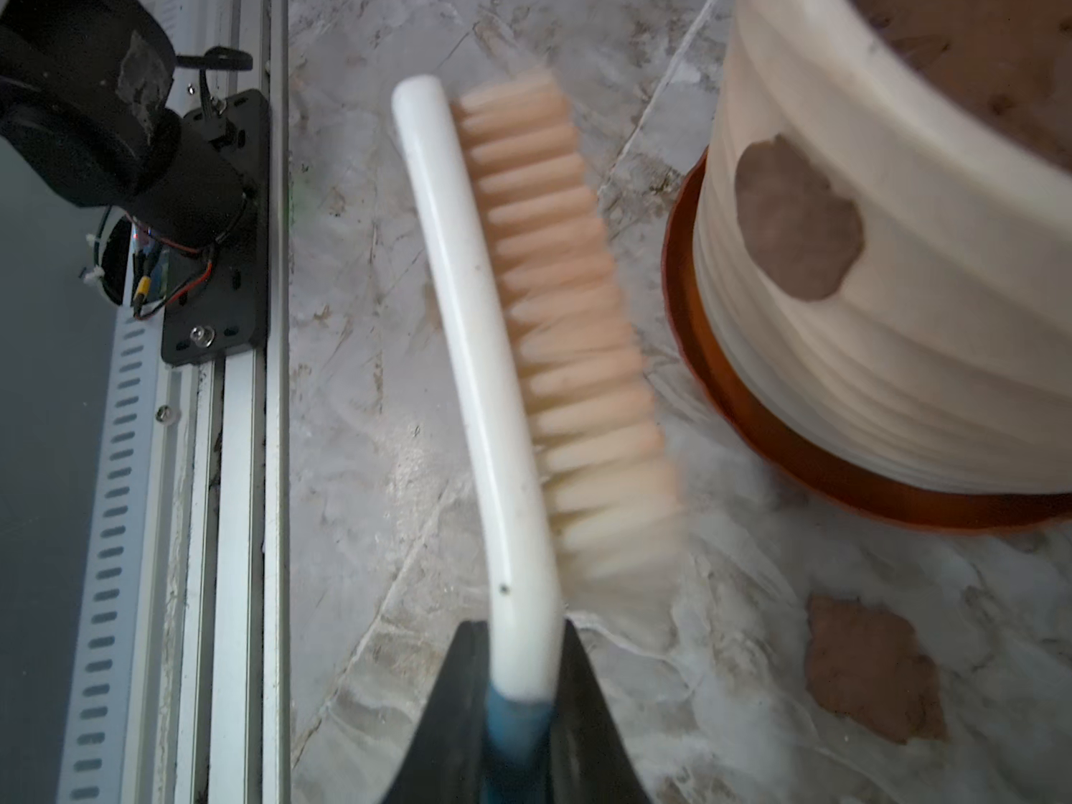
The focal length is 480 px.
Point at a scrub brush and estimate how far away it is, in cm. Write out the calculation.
Position in the image: (516, 258)
Endpoints: (468, 437), (652, 412)
Apparent span = sqrt((652 - 468)**2 + (437 - 412)**2) = 186 px
Actual span ~ 2.9 cm
Distance = focal length * actual span / apparent span = 480 * 2.9 / 186 = 7.5 cm
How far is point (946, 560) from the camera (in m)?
0.20
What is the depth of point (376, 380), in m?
0.28
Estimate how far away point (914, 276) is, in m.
0.10
